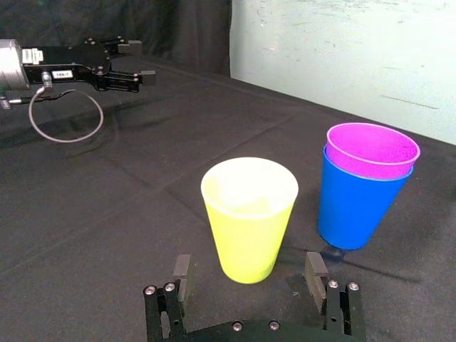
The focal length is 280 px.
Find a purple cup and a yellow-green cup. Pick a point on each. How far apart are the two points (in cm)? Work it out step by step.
Purple cup: at (368, 149), depth ≈ 23.8 cm
Yellow-green cup: at (249, 192), depth ≈ 22.0 cm
Difference across the image ≈ 10.8 cm
Depth difference = 23.8 - 22.0 = 1.8 cm
Distance = √(difference across the image² + depth difference²) = √(10.8² + 1.8²) = 10.9 cm
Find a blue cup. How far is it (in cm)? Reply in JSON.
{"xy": [355, 202], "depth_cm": 20.4}
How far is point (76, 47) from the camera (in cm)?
36.1
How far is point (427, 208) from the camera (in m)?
0.28
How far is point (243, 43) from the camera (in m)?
0.91
